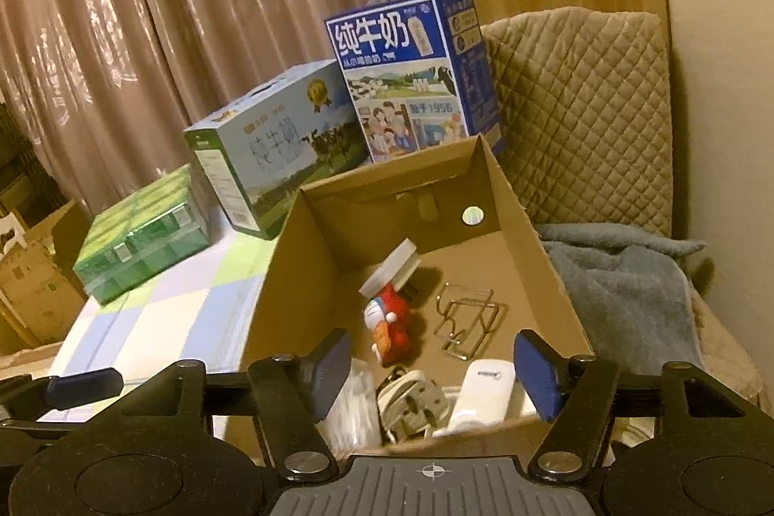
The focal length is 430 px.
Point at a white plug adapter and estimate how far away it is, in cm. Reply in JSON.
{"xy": [414, 404], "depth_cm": 31.6}
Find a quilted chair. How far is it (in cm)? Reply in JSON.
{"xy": [584, 113], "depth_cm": 72.6}
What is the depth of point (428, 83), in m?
0.601
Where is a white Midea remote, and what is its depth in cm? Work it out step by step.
Position in the image: (483, 393)
Opposite edges: (460, 390), (509, 406)
Span in the image = sqrt((509 - 460)^2 + (406 - 390)^2) = 52 px
True span: about 4.1 cm
Depth = focal length * true span / span in the image = 430 * 4.1 / 52 = 33.9 cm
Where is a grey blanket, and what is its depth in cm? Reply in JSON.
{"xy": [624, 292], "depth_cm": 68.7}
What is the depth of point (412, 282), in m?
0.491
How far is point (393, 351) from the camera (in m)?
0.385
